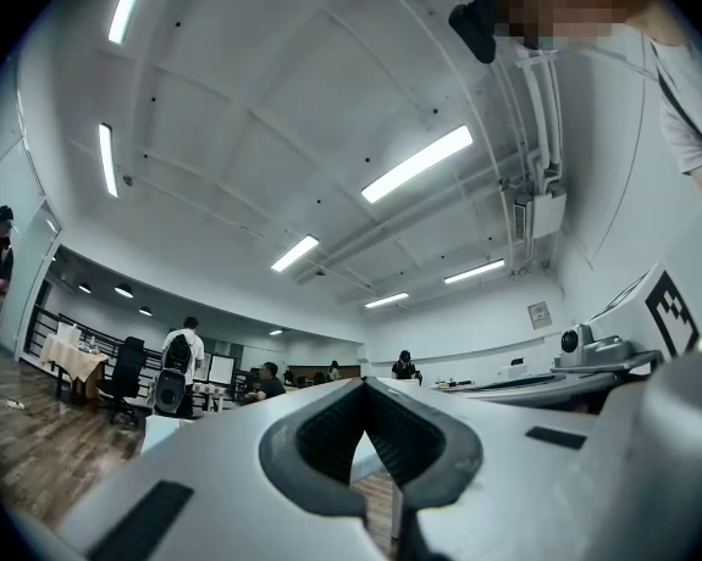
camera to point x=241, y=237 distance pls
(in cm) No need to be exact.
Point x=241, y=237 sits about 377 centimetres away.

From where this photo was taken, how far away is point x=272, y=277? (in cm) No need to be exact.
449 centimetres or so.

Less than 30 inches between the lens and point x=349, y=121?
no

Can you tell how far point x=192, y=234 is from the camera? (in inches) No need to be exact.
Estimated at 128 inches.

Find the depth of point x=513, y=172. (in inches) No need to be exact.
Depth: 73 inches.

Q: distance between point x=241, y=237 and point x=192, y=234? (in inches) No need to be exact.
43 inches or so.

